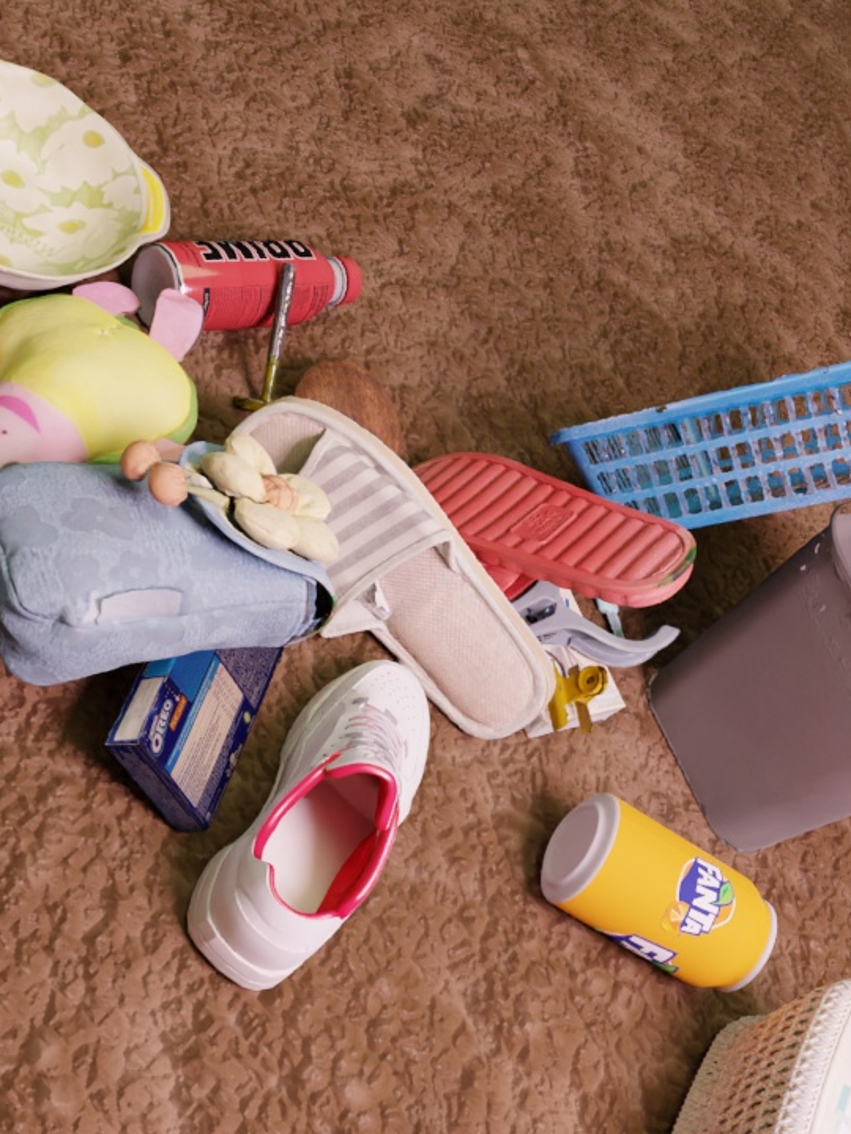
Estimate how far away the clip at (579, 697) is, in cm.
98.1
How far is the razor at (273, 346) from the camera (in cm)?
100.8
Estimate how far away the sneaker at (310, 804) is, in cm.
83.1
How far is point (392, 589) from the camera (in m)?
0.906
